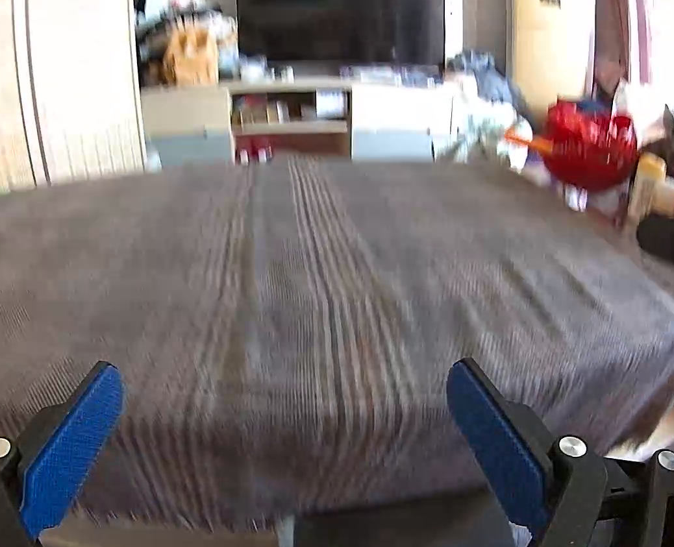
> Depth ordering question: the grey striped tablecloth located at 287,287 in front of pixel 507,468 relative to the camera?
No
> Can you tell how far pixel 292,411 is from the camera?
21.4 cm
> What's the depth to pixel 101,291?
30.0 cm
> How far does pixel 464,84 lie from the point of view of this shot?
172.2 cm
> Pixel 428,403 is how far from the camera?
22.3 cm
